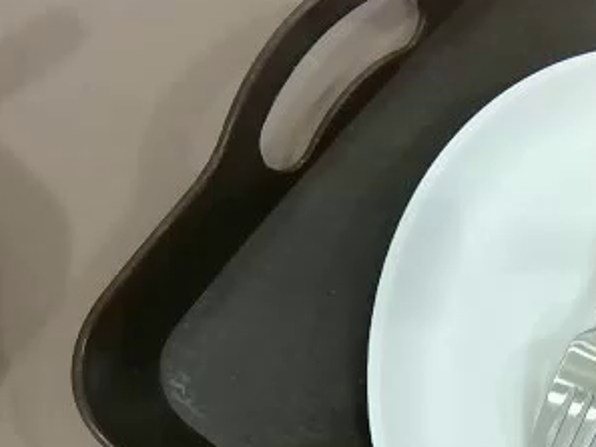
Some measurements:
How far does the camera sit from the spot at <412, 59>? Measure in millimetres. No need to be exact.
Answer:
about 273 mm
Tell me the distance from the viewpoint to the spot at <408, 373>. Measure in millimetres. No need to be exact.
Answer:
about 224 mm
Measure how far the spot at <29, 143> and the spot at <177, 325> are from each other. Measure in millimetres. No need to be exact.
Answer:
about 90 mm
What's the distance from my viewpoint to the spot at <388, 225>? Measure in millimetres. No need to be exact.
Answer:
about 256 mm
Is the gap between the camera and the spot at <29, 143> smaller than 500 mm? Yes or no?
Answer:
yes
So how far away from us is the spot at <376, 347> in this picture? Measure in millimetres. No need to be exact.
Answer:
about 223 mm
what's the real distance the spot at <408, 373> to the spot at <388, 225>
Measure in millimetres. No need to be exact.
Answer:
about 57 mm
Could you estimate how far the spot at <177, 325> is from the camera? Measure in millimetres. No need to be exact.
Answer:
about 245 mm
